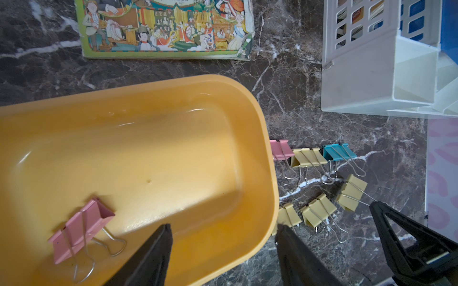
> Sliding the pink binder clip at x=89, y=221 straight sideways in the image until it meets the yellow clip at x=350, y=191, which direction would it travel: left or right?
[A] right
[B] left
A
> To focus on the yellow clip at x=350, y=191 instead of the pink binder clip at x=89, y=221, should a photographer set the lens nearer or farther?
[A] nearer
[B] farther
B
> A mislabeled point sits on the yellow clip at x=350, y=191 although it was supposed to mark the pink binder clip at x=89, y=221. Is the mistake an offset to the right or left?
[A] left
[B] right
B
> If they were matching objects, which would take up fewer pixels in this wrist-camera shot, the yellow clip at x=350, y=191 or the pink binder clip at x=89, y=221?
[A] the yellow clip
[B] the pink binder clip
A
